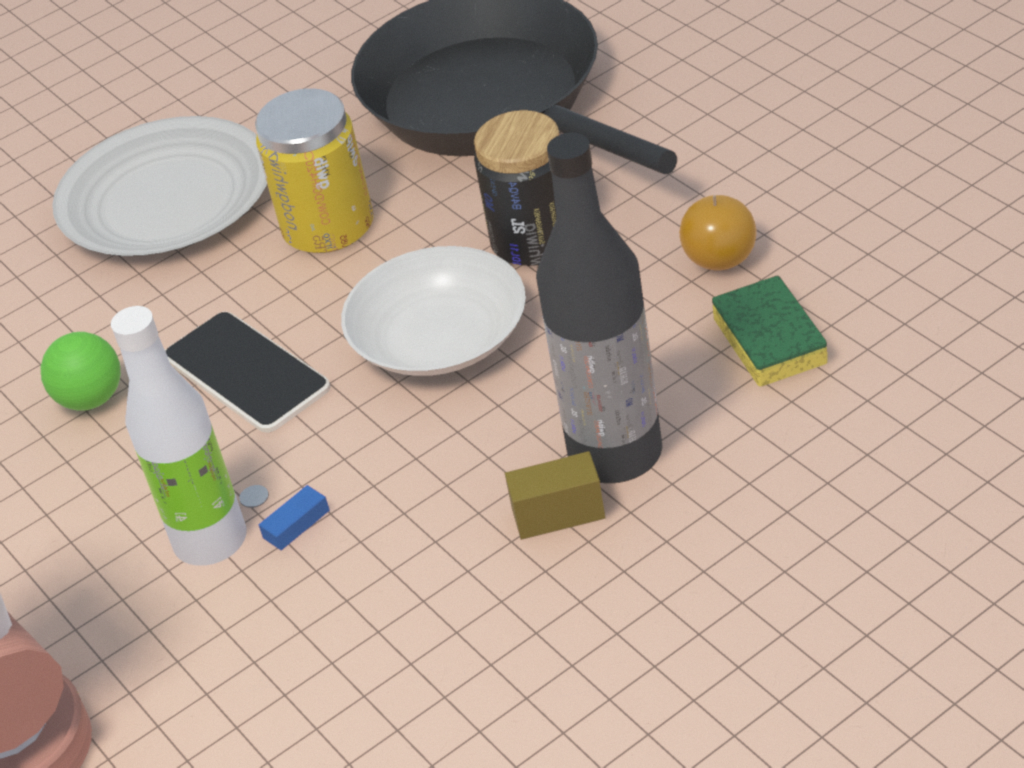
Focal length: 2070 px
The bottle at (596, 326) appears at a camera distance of 1.50 m.
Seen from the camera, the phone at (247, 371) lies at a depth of 1.76 m.
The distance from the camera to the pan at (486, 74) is 2.04 m.
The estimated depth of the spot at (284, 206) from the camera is 1.84 m.
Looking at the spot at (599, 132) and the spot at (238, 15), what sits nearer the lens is the spot at (599, 132).
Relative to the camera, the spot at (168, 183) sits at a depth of 1.98 m.
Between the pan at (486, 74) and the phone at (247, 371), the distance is 0.45 m.
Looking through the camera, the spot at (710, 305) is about 1.75 m away.
